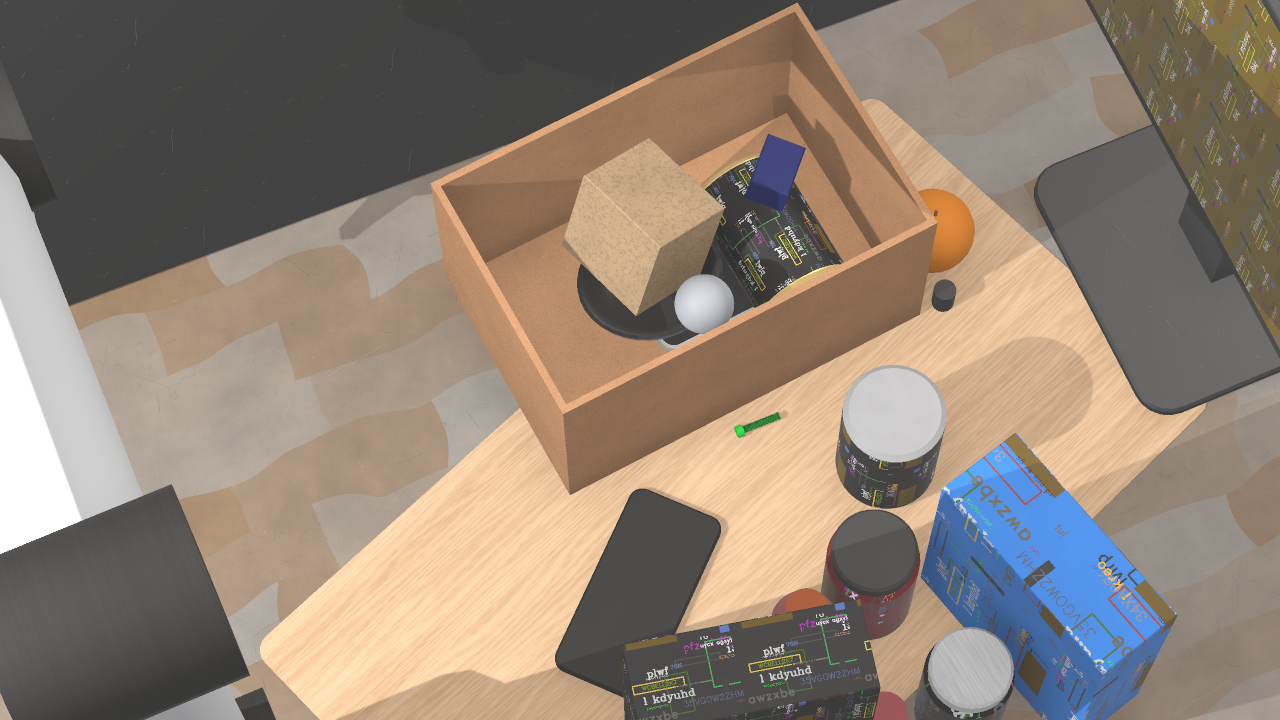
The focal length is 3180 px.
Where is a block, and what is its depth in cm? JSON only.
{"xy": [775, 172], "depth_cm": 232.9}
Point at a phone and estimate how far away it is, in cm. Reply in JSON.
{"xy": [637, 586], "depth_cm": 231.8}
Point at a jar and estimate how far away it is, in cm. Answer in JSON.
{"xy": [873, 568], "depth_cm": 221.0}
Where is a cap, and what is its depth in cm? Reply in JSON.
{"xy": [943, 295], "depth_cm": 238.5}
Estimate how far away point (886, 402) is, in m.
2.26
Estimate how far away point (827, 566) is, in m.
2.23
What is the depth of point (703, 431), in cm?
237.1
